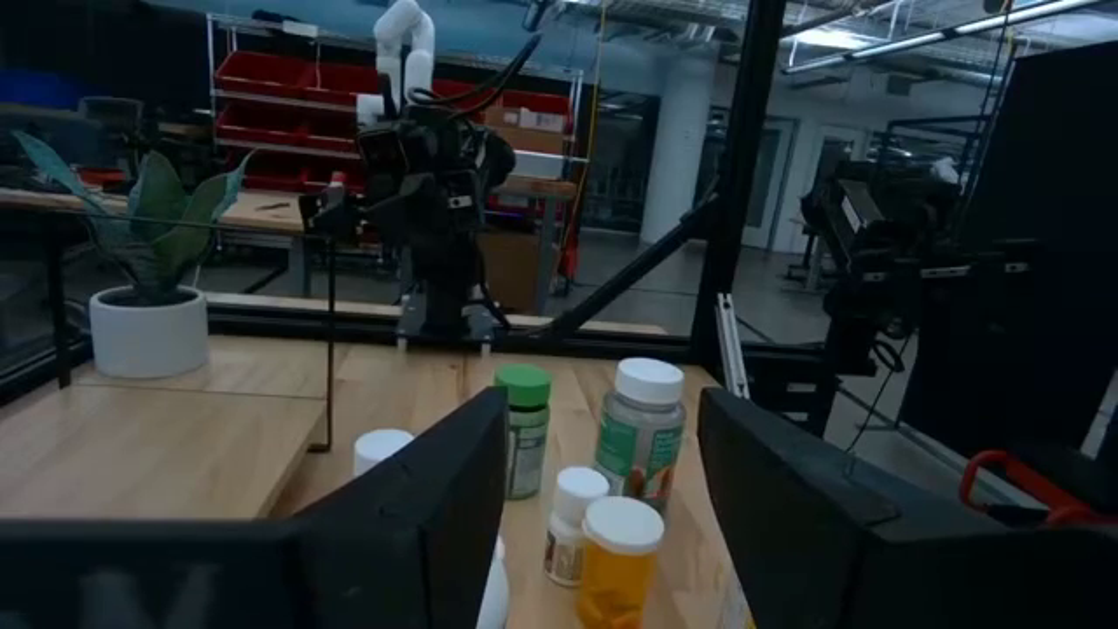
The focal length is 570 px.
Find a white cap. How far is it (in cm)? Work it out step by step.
Pixel: (650, 378)
Edge pixels: (615, 381), (682, 381)
Span in pixels = 682 - 615 = 67 px
Physical span ~ 4.8 cm
Depth = focal length * physical span / span in pixels = 570 * 4.8 / 67 = 40.8 cm
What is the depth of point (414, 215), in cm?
51.9
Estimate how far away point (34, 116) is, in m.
2.971
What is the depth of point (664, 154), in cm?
469.4
